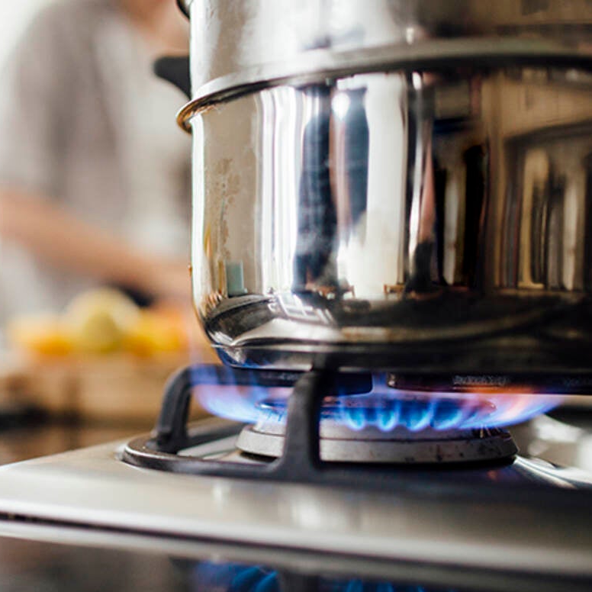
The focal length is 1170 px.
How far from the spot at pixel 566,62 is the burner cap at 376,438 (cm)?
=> Straight line: 13.2 cm.
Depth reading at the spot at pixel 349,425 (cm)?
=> I'd say 38.8 cm.
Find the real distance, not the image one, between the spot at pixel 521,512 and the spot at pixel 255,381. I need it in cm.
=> They're about 11.6 cm apart.
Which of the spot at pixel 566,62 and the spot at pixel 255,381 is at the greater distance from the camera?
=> The spot at pixel 255,381 is further.
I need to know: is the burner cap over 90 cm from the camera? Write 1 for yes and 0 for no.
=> 0
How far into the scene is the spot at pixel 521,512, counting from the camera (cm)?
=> It's 35.7 cm away.
